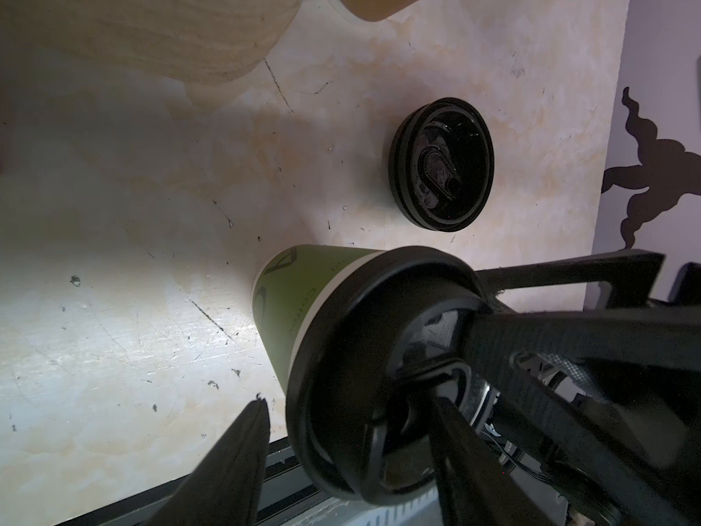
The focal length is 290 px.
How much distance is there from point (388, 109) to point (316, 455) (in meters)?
0.212

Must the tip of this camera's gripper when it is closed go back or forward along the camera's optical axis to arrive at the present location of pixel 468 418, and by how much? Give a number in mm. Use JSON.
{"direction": "forward", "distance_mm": 17}

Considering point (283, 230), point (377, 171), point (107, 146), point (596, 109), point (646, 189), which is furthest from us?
point (646, 189)

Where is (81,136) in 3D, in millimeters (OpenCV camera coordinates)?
(-124, -54, 130)

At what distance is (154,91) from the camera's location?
5.58 inches

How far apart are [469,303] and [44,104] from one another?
0.190m

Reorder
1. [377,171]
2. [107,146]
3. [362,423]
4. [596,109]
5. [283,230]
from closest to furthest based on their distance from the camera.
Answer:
[362,423], [107,146], [283,230], [377,171], [596,109]

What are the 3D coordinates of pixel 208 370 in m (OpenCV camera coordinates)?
(-0.087, 0.061, 0.180)

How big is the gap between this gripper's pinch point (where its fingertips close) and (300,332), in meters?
0.029

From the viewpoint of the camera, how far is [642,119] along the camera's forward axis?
481 millimetres

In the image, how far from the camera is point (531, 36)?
1.005 ft

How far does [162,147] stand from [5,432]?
14.4 centimetres

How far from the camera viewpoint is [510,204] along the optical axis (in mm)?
334

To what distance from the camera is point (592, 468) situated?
8.9cm

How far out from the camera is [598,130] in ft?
1.404

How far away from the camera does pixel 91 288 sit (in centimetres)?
14.2

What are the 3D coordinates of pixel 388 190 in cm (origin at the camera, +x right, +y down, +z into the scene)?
(3.0, -5.5, 23.4)

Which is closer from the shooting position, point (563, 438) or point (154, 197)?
point (563, 438)

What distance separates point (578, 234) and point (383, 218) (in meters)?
0.373

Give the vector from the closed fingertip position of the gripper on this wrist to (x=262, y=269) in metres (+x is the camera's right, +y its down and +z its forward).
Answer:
(-0.055, -0.044, 0.091)

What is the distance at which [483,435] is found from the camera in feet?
1.110

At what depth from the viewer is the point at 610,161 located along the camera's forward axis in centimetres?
51.8

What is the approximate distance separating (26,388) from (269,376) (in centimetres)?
11.9

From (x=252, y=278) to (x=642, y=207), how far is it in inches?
24.75

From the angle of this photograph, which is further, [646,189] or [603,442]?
[646,189]

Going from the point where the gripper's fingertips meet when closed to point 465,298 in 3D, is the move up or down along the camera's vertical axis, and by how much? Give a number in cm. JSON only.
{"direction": "up", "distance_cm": 3.7}

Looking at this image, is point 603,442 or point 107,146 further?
point 107,146
